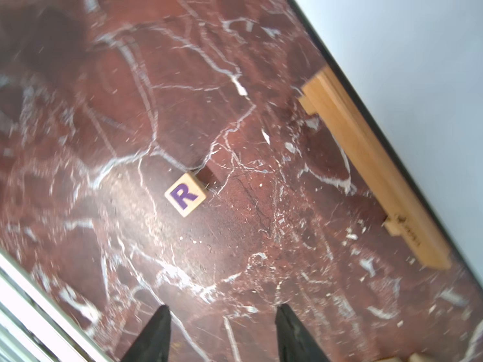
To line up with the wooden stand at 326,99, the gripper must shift right.
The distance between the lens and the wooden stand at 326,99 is 16.8cm.
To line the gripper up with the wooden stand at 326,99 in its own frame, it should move 7.8cm right and 7.2cm up.
